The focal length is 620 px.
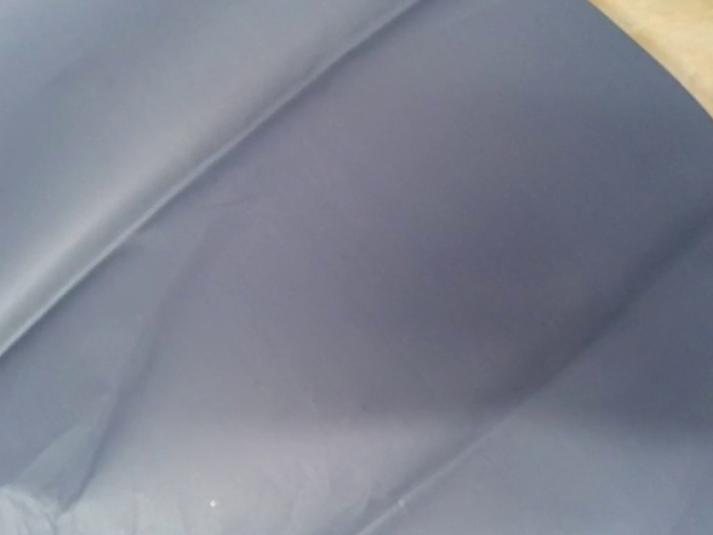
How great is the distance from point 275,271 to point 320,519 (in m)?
0.08

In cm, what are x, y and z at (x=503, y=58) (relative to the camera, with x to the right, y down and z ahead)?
(5.0, -7.1, 20.3)

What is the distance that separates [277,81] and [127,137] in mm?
57

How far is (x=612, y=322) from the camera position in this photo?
183 millimetres

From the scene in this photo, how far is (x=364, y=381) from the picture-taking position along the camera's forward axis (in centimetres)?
18.7

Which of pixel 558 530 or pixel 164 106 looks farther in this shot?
pixel 164 106

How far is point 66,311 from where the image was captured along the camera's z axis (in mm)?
202

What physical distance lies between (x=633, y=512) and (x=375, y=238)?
11.7 centimetres

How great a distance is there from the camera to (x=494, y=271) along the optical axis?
7.47 inches

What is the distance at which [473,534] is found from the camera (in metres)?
0.17

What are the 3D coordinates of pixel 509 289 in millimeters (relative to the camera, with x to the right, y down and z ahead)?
(47, 7, 188)

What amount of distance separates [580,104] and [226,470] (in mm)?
165

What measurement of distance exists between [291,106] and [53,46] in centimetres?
10.5

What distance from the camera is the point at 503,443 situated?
0.18 metres

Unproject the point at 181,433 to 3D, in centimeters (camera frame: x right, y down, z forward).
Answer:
(-5.6, 5.3, 19.0)

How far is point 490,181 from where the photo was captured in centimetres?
19.5

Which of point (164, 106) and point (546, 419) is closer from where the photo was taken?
point (546, 419)

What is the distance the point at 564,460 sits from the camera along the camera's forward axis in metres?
0.18

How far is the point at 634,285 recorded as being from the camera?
0.18 meters

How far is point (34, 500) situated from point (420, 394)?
13.6cm
